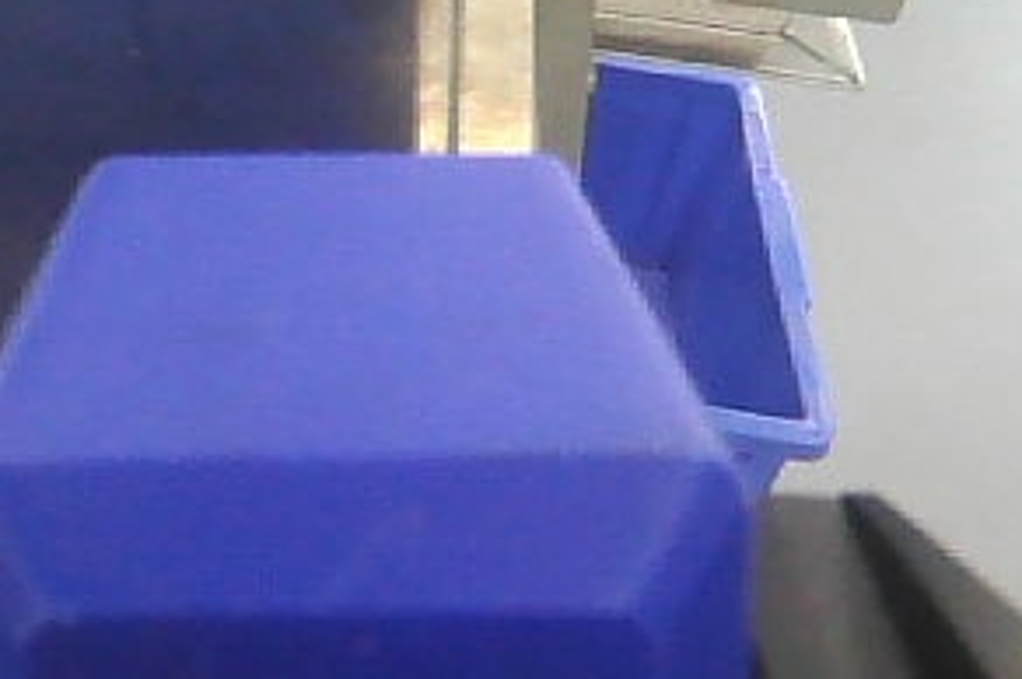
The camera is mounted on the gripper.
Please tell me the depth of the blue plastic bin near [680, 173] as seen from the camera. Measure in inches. about 52.3 inches
